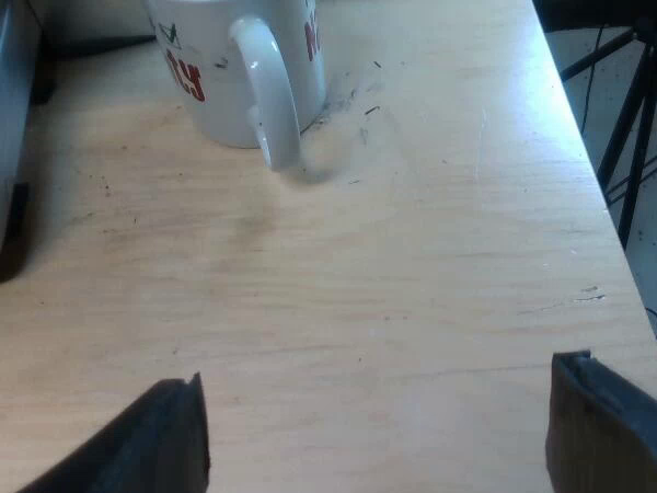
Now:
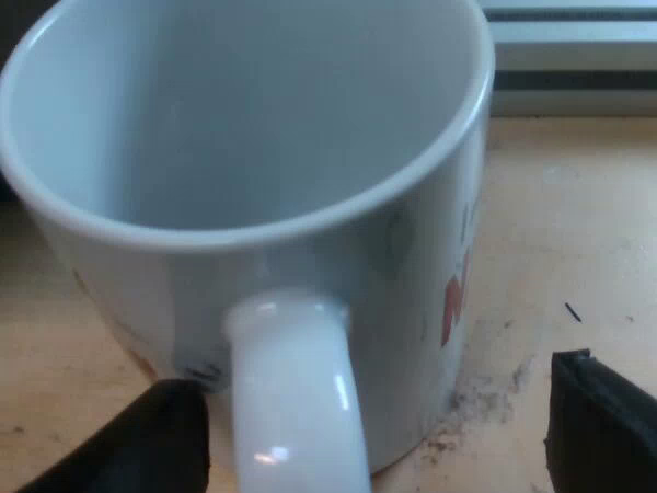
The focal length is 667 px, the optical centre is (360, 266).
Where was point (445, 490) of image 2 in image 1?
[324, 137]
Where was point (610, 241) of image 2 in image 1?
[394, 32]
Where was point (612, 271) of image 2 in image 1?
[395, 44]
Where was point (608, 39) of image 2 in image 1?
out of view
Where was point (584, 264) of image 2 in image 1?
[382, 43]
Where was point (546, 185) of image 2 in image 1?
[363, 10]
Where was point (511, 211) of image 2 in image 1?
[346, 25]
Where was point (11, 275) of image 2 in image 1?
[93, 88]
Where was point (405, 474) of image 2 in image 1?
[307, 135]
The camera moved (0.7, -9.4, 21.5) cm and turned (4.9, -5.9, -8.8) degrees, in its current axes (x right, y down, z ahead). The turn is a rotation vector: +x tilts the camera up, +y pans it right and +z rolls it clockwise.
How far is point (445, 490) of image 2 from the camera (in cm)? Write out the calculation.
In image 1: (324, 137)
Lens distortion: small
Corrected for the turn = (324, 137) rotated by (-4.9, 5.9, 8.8) degrees = (408, 196)
Disparity in y = 196 - 490 = -294 px
Pixels from centre = 196 - 266 = -70 px
Depth = (focal length * move down - pixels from centre * move ahead) / disparity = (667 * (-9.4) - (-70) * 21.5) / (-294) = (-6269.8 - (-1505)) / (-294) = -4764.8 / (-294) = 16.2 cm
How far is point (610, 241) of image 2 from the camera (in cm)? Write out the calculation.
In image 1: (394, 32)
Lens distortion: small
Corrected for the turn = (394, 32) rotated by (-4.9, 5.9, 8.8) degrees = (492, 105)
Disparity in y = 105 - 241 = -136 px
Pixels from centre = 105 - 266 = -161 px
Depth = (focal length * move down - pixels from centre * move ahead) / disparity = (667 * (-9.4) - (-161) * 21.5) / (-136) = (-6269.8 - (-3461.5)) / (-136) = -2808.3 / (-136) = 20.6 cm
